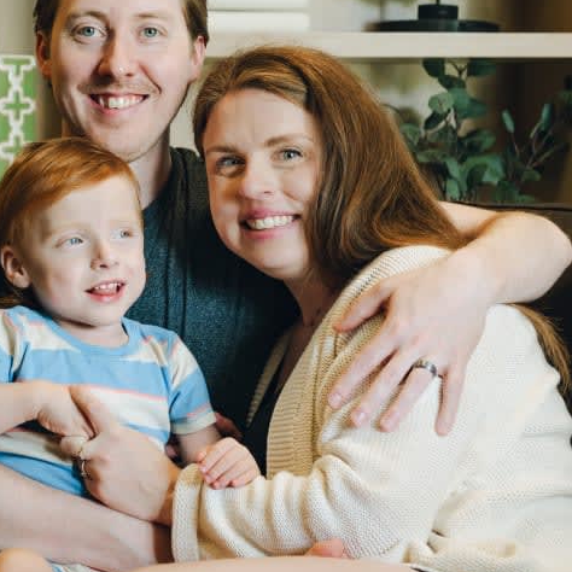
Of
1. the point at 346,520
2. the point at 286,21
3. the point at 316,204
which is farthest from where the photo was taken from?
the point at 286,21

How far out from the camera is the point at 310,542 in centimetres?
145

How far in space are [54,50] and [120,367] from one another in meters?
0.47

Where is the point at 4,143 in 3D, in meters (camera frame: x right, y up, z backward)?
(-0.52, 0.26, -2.69)

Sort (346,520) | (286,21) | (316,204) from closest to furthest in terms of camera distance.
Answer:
(346,520) → (316,204) → (286,21)

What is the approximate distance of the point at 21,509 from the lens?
1.63m

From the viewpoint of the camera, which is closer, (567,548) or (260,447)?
(567,548)

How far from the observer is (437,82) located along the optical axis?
307cm

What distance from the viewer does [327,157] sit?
1687 millimetres

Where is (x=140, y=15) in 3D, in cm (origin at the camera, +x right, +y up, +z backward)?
(-19, 35, -191)

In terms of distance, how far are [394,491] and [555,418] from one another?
0.81 ft

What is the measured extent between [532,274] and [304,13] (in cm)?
128

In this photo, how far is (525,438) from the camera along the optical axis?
5.06 ft

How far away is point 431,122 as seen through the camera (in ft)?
9.51

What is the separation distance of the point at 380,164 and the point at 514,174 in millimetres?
1299

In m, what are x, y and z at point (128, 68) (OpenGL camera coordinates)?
(-0.20, 0.28, -1.88)

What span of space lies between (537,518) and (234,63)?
0.65 metres

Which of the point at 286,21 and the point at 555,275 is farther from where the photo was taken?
the point at 286,21

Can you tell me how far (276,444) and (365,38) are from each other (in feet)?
4.26

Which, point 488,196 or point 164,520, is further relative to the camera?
point 488,196

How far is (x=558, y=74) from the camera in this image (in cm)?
295

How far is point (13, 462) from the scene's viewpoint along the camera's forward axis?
1694 millimetres

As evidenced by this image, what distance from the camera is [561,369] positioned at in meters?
1.66
